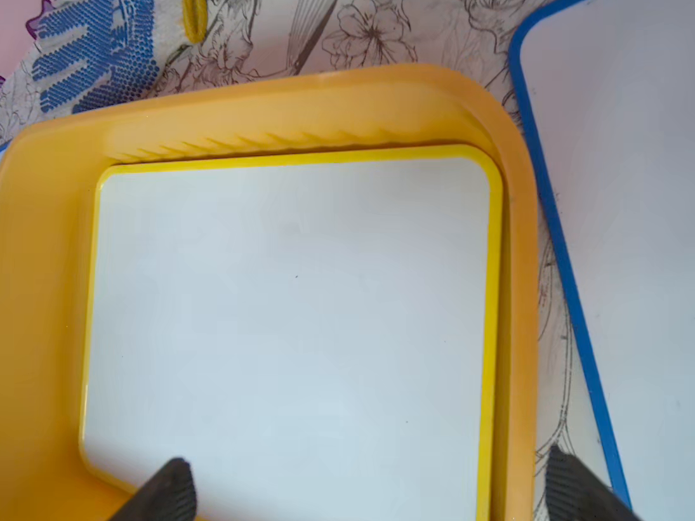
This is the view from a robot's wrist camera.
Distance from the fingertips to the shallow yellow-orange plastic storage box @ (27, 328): 324 mm.
